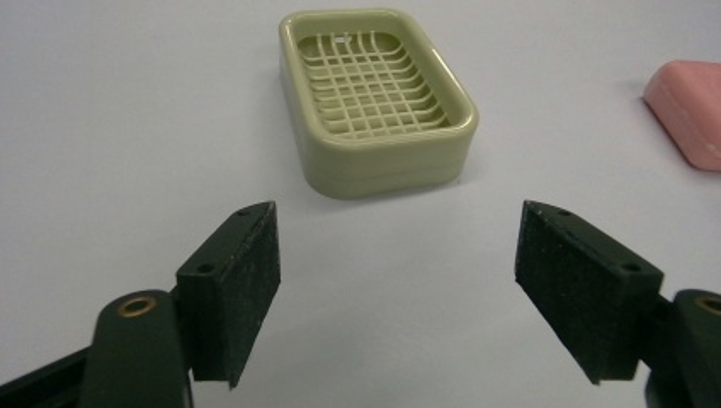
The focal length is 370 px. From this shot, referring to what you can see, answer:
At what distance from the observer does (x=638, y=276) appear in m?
0.064

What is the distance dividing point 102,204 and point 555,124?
24.8cm

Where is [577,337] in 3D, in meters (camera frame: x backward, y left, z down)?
(-0.077, -0.046, 0.028)

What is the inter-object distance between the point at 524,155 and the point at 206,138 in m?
0.174

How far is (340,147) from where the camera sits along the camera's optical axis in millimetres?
156

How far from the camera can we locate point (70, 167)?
0.570 feet

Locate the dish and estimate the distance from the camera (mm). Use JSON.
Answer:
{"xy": [374, 97], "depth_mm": 204}

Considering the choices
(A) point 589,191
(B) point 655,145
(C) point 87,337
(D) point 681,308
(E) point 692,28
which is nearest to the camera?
(D) point 681,308

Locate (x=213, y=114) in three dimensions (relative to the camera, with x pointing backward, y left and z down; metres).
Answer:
(-0.205, 0.081, -0.049)

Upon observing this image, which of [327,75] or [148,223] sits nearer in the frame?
[148,223]

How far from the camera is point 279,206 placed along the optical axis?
17.1 centimetres

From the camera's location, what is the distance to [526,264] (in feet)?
0.312

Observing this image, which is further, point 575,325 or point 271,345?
point 271,345

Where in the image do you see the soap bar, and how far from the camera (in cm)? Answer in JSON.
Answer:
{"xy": [687, 109], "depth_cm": 21.4}

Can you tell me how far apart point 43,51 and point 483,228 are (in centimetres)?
28.0

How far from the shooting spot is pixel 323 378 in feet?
0.420

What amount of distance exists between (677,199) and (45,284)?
0.297 meters

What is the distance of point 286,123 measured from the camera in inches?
8.09

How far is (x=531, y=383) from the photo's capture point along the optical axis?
13.3 centimetres
